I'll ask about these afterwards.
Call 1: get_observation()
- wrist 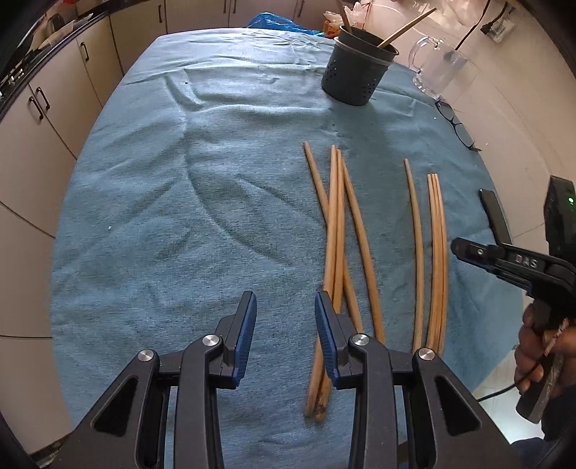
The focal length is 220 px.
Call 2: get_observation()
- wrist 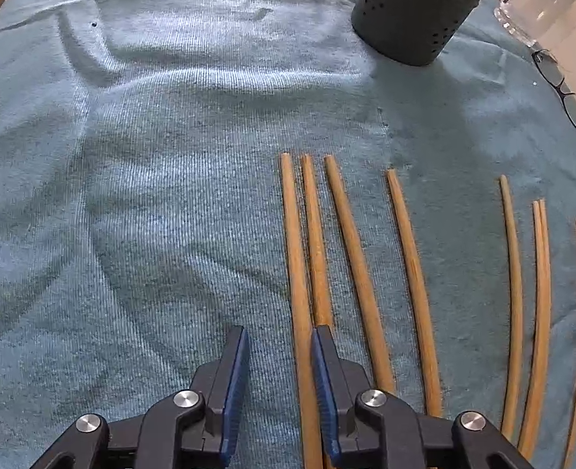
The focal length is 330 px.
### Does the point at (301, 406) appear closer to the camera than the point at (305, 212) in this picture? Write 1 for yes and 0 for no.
1

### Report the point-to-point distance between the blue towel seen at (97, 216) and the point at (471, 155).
Roughly 22.5 cm.

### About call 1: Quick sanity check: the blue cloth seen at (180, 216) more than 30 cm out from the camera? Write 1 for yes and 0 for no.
0

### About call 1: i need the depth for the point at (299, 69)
Approximately 26.6 cm.

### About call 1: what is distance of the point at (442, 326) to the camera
About 17.1 cm from the camera.

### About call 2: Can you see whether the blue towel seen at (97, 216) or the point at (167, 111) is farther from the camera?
The point at (167, 111) is farther.

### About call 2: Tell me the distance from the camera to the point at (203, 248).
Maybe 13.4 cm.

